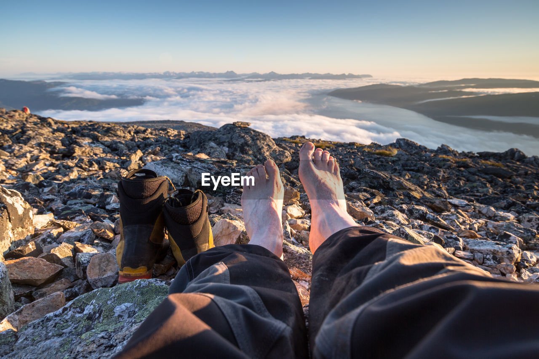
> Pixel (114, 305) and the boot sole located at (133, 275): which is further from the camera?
The boot sole located at (133, 275).
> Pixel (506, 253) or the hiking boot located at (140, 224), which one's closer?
The hiking boot located at (140, 224).
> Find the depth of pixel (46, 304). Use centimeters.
53.3 cm.
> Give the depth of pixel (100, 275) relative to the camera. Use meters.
0.623 m.
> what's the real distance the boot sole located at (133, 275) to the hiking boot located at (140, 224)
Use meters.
0.107 m.
